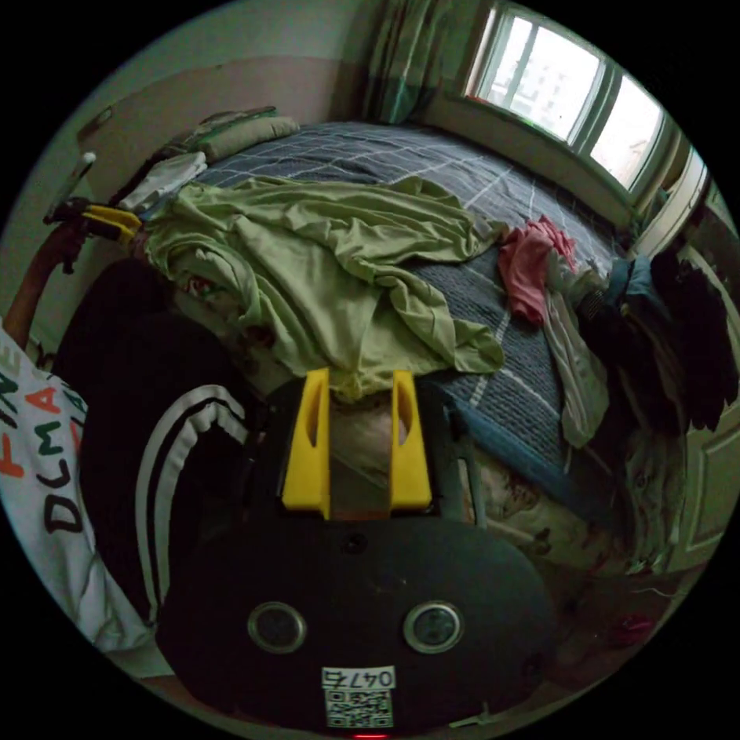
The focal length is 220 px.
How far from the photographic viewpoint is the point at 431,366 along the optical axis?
299 mm

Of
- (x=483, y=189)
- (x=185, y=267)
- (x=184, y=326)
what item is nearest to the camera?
(x=184, y=326)

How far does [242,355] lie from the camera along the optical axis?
0.962 ft

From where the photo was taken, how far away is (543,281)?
0.395 meters

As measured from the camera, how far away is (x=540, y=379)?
331mm

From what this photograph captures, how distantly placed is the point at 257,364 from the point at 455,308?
0.333 meters

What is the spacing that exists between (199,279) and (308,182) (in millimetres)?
426

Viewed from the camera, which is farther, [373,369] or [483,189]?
[483,189]

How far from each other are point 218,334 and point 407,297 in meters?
0.299

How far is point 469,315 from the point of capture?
36.3cm

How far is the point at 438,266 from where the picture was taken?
16.00 inches

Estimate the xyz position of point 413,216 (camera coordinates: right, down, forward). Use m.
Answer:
(0.105, -0.366, 0.451)

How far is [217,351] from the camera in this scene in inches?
9.57

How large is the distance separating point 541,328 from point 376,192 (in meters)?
0.505

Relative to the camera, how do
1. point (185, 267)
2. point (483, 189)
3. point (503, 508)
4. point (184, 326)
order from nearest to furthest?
point (184, 326)
point (503, 508)
point (185, 267)
point (483, 189)

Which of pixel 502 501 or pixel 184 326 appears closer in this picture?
pixel 184 326

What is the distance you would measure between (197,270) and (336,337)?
0.986 feet

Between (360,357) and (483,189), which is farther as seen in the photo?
(483,189)

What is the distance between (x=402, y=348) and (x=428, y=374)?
0.167 feet

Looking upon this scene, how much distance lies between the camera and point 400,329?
0.314m

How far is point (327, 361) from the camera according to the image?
287 mm

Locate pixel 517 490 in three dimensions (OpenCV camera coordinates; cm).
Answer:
(22.4, 18.0, 25.9)

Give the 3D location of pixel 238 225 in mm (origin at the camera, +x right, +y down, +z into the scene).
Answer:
(-277, -305, 359)
